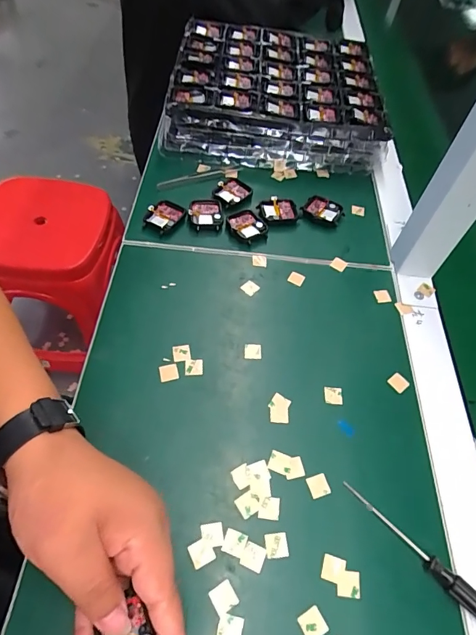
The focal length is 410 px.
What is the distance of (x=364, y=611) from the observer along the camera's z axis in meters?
0.272

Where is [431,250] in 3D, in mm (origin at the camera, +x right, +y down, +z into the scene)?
(199, -69, 416)

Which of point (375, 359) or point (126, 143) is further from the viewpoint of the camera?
point (126, 143)

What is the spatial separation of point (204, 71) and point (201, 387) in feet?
1.438

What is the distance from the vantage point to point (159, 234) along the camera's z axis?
1.485 feet

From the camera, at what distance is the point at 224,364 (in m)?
0.372

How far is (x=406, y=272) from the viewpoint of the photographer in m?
0.445

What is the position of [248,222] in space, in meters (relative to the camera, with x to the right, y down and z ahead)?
(0.012, -0.110, 0.468)

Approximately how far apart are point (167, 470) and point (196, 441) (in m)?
0.033

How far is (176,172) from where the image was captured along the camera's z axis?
1.692 ft

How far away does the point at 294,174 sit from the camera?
54.4cm

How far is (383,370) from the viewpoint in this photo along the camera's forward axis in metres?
0.380

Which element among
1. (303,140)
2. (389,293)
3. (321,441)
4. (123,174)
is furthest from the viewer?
(123,174)

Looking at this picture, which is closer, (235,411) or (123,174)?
(235,411)

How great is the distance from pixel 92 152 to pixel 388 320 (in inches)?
63.35

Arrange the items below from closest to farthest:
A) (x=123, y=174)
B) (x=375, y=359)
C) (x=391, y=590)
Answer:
(x=391, y=590) < (x=375, y=359) < (x=123, y=174)

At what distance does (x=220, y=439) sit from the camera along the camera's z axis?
333 millimetres

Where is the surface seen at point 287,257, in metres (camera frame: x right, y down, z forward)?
(0.054, -0.066, 0.448)

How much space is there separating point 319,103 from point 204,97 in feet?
0.493

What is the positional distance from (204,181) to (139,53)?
2.478 feet

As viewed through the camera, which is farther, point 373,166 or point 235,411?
point 373,166

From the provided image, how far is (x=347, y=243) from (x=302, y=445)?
25.2 centimetres

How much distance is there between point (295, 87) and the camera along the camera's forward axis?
0.547 m
